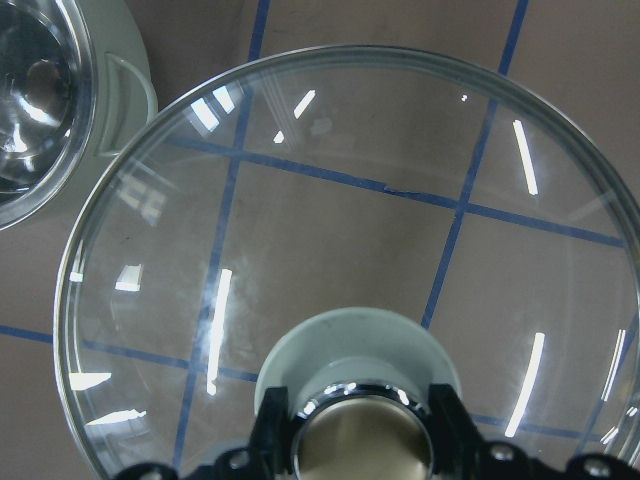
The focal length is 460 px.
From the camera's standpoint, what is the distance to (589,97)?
460mm

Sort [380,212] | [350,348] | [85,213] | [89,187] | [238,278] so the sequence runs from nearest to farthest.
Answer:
[350,348] < [85,213] < [89,187] < [238,278] < [380,212]

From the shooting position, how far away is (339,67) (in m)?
0.191

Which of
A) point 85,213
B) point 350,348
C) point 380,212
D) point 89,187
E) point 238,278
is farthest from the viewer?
point 380,212

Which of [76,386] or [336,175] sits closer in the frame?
[76,386]

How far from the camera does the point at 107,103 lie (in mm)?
331

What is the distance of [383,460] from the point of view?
0.125 m

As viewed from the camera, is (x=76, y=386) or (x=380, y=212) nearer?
(x=76, y=386)

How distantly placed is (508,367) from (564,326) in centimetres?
7.7

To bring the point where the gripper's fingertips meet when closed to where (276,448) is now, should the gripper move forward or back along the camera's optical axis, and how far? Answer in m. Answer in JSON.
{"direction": "back", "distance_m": 0.040}

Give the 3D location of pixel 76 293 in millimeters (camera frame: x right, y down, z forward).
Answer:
(-105, 24, 194)

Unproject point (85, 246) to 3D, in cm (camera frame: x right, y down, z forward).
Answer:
(-10.0, 0.4, 19.2)

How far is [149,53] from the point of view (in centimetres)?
43.2

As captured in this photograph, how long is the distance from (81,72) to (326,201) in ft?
0.772

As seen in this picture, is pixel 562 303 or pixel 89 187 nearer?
pixel 89 187

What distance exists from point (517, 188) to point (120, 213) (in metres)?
0.391

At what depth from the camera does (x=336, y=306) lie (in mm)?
498

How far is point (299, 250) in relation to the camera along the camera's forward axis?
1.548ft

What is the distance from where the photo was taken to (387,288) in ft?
1.636

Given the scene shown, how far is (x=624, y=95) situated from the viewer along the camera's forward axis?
1.512ft

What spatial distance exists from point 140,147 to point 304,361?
0.111 meters

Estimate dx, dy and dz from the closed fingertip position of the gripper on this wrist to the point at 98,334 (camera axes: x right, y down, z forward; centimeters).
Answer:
(-11.4, -1.6, 4.9)

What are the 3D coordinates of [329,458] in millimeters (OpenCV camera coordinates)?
(1, 60, 125)

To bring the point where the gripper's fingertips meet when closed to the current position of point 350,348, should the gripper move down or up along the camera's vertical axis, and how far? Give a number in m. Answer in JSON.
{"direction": "up", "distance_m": 0.023}

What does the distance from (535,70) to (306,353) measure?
41.8 cm

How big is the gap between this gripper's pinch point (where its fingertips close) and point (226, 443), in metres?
0.350

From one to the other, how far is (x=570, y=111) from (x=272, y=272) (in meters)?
0.338
